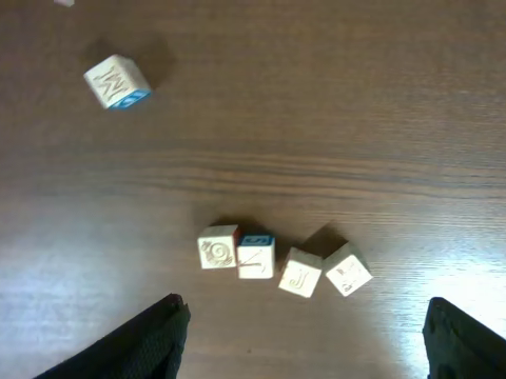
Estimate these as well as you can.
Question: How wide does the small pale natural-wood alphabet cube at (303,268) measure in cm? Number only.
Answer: 3.1

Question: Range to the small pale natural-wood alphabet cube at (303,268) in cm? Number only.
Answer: 29.8

